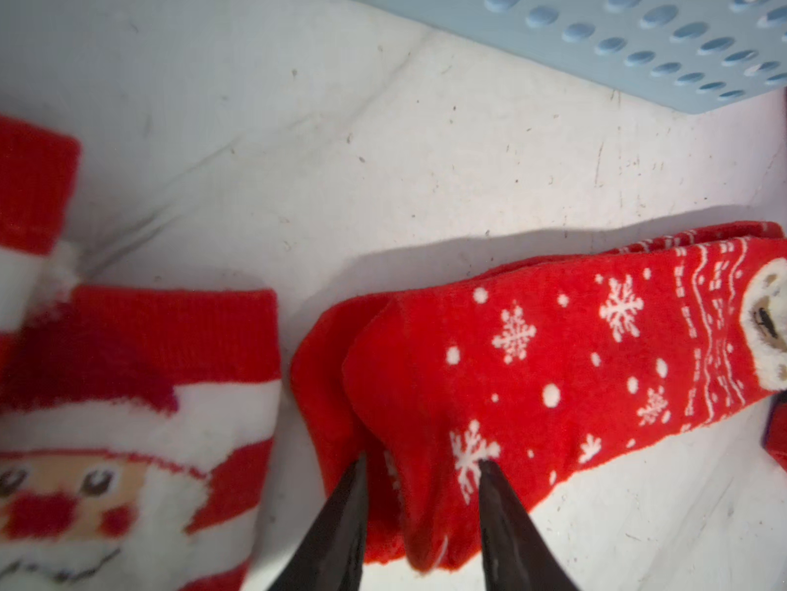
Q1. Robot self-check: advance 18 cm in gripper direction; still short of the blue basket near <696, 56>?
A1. no

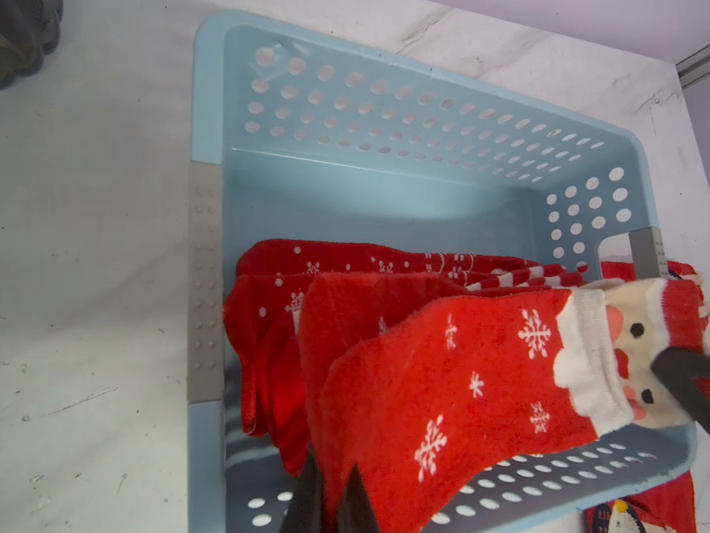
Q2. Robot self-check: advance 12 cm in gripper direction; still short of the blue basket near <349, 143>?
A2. yes

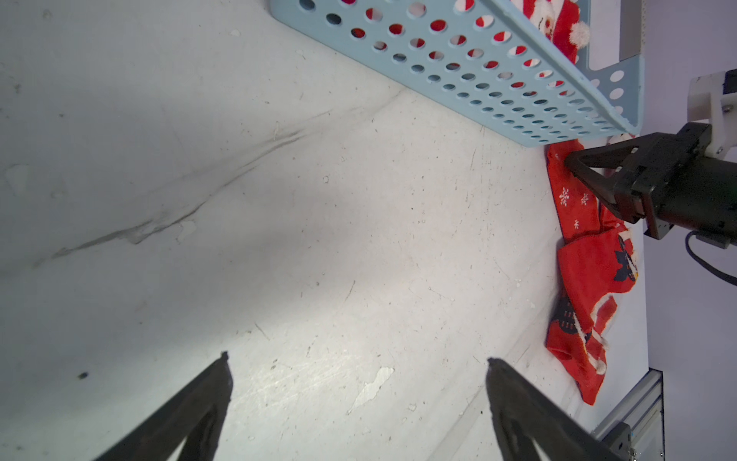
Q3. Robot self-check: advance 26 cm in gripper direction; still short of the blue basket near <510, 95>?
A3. no

